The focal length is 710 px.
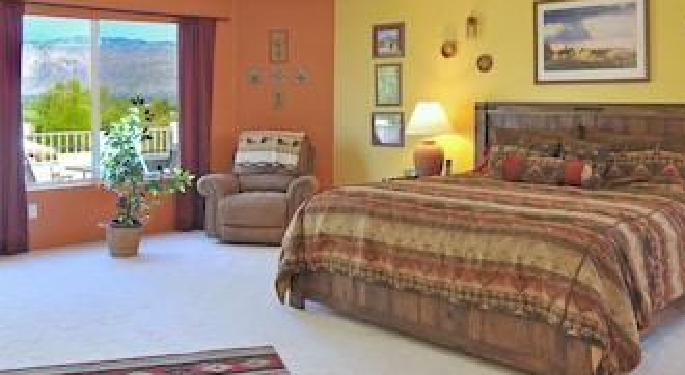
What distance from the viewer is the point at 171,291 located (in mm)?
4812

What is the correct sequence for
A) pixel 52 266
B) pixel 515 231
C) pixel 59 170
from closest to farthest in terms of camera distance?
pixel 515 231, pixel 52 266, pixel 59 170

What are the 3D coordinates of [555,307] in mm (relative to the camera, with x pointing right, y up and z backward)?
(929, -524, -3161)

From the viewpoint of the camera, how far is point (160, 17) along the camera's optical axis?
6.76 meters

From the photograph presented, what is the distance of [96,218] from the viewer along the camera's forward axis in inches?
260

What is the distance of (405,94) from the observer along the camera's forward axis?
677 cm

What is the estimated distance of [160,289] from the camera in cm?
487

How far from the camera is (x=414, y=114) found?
6.31m

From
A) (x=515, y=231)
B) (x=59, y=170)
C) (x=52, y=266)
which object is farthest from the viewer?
(x=59, y=170)

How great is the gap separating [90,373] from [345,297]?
1469 millimetres

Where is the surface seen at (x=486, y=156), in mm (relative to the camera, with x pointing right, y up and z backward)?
(1181, 259, -5864)

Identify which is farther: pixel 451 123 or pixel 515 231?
pixel 451 123

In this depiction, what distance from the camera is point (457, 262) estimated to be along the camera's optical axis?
11.7 ft

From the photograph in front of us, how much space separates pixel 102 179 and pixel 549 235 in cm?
447

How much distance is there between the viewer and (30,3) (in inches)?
233

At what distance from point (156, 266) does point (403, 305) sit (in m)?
2.46

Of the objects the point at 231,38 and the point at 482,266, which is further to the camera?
the point at 231,38

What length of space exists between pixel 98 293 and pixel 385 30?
12.1 feet

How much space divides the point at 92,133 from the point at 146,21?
46.5 inches

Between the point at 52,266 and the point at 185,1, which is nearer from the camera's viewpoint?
the point at 52,266

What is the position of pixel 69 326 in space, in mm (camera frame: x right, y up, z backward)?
(-1556, -789, -4079)

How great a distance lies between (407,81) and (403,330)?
3.37 metres

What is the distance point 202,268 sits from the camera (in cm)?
549
